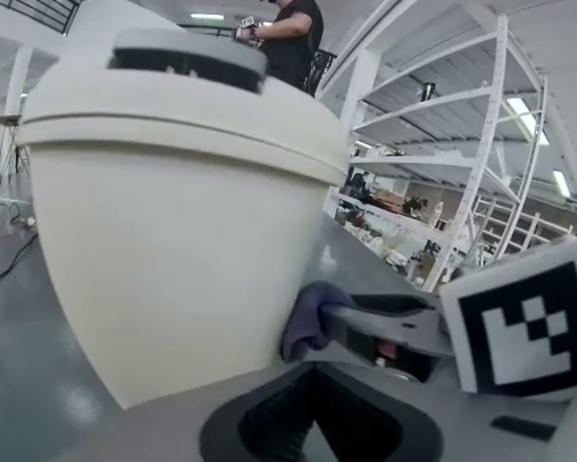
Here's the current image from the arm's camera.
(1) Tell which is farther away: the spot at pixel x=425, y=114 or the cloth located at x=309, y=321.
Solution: spot at pixel x=425, y=114
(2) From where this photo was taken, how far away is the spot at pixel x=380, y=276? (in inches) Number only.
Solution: 39.7
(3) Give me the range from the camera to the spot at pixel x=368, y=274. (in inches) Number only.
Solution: 38.8
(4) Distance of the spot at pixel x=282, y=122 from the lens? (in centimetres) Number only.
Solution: 8.6
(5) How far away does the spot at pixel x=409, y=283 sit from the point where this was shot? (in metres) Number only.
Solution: 0.968
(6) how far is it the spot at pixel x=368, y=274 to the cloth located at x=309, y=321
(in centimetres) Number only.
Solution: 93.5
